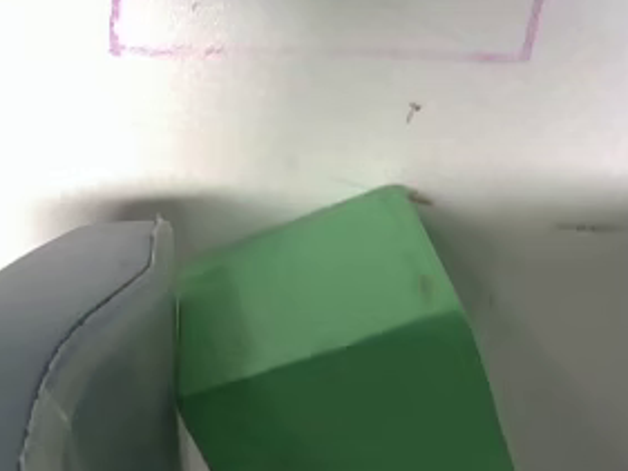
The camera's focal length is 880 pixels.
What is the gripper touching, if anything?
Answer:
Apparently a green block
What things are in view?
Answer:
Green block, gray gripper finger, pale surface, pink lines
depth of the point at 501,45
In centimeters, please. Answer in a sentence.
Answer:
The z-distance from the camera to the point at 501,45 is 13.9 cm.
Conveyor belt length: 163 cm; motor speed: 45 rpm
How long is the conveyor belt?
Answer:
163 cm
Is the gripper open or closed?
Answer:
Can't tell; only one finger is visible
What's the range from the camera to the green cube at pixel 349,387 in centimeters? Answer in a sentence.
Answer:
From the lens, the green cube at pixel 349,387 is about 12.1 cm away.
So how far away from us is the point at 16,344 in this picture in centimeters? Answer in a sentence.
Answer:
Looking through the camera, the point at 16,344 is about 9.0 cm away.
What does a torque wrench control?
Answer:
How tightly a fastener is turned
